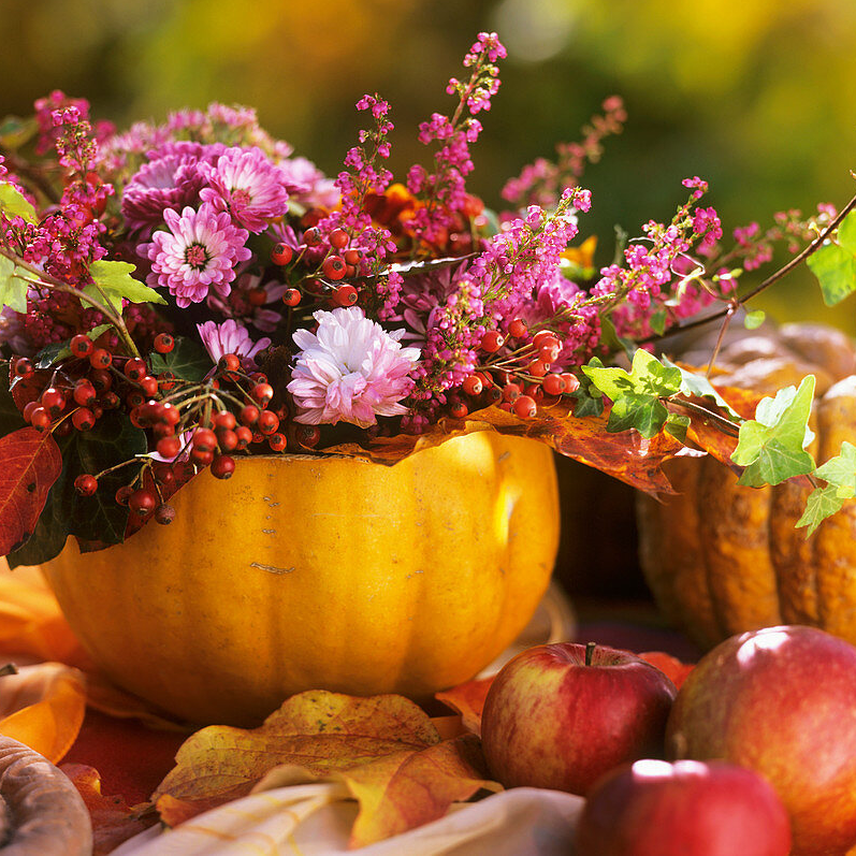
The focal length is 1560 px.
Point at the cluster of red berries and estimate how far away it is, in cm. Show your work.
Position in the image: (155, 414)
Opposite edges: (11, 390), (316, 443)
Apparent size = √((316 − 11)² + (443 − 390)²) = 310 px
Real size ≈ 10.8 cm
Depth = focal length × real size ÷ apparent size = 1560 × 10.8 ÷ 310 = 54.3 cm
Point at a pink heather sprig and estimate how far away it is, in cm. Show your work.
Position in the image: (455, 141)
Opposite edges: (422, 241), (491, 32)
Apparent size = √((491 − 422)² + (241 − 32)²) = 220 px
Real size ≈ 8.4 cm
Depth = focal length × real size ÷ apparent size = 1560 × 8.4 ÷ 220 = 59.6 cm
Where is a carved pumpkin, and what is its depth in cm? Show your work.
Position in the image: (320, 580)
Opposite edges: (76, 633), (557, 523)
Apparent size = √((557 − 76)² + (633 − 523)²) = 493 px
Real size ≈ 18.9 cm
Depth = focal length × real size ÷ apparent size = 1560 × 18.9 ÷ 493 = 59.8 cm
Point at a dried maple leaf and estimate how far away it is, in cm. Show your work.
Position in the image: (331, 752)
Opposite edges: (177, 762), (480, 762)
Apparent size = 480 − 177 = 303 px
Real size ≈ 10.8 cm
Depth = focal length × real size ÷ apparent size = 1560 × 10.8 ÷ 303 = 55.6 cm
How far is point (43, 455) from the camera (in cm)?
54.6
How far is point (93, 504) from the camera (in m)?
0.570
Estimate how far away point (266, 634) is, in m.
0.594
